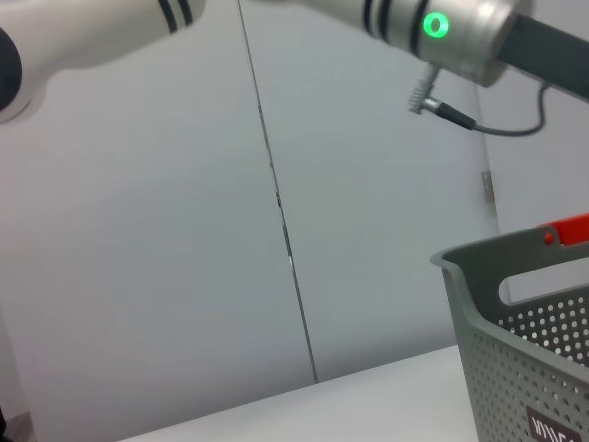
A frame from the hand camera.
Q1. is the camera less than 40 cm away from the spot at <369, 108>
A1. nope

Q2. What depth would a depth sensor at the camera report for the spot at <328, 362>, in centimeters?
A2. 89.0 cm

Q3. Estimate how far from the lens the spot at <201, 308> is. Use centimeters.
A3. 86.7 cm

Q4. depth of the spot at <532, 160>
Use centimeters.
A4. 76.4 cm

Q5. Could you check which is nearer to the camera, the spot at <290, 355> or the spot at <219, 436>?
A5. the spot at <219, 436>

Q6. How far are the spot at <219, 436> and the spot at <469, 218> from each other, in centimeters?
A6. 45.5 cm

Q7. Compute the depth of the spot at <469, 218> in camera coordinates. Use centimeters.
A7. 87.3 cm

